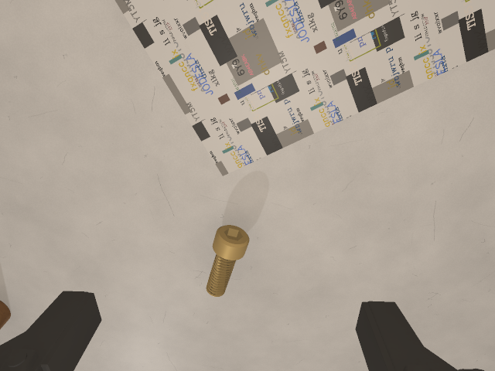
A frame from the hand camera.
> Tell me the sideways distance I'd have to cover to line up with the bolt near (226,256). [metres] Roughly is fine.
0.01 metres left
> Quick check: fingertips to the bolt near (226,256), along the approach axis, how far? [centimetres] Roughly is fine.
9 centimetres
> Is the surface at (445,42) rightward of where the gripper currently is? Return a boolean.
True
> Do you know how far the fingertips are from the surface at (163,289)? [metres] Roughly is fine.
0.17 metres
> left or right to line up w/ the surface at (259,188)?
Right
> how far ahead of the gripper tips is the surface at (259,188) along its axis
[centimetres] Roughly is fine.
11 centimetres
